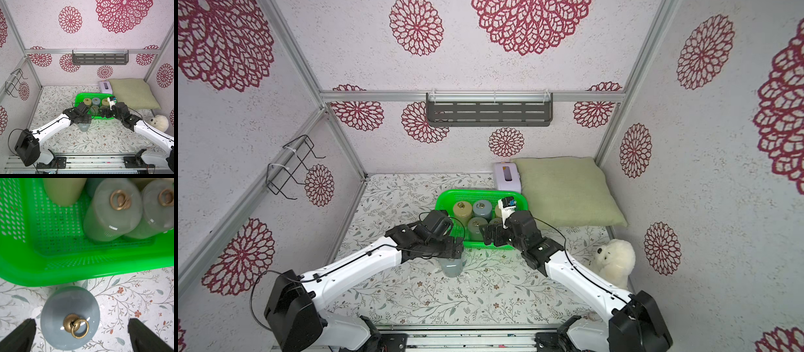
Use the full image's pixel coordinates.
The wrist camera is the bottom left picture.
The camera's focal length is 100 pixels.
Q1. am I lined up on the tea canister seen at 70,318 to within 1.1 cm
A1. no

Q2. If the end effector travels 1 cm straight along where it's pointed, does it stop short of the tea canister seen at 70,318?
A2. yes

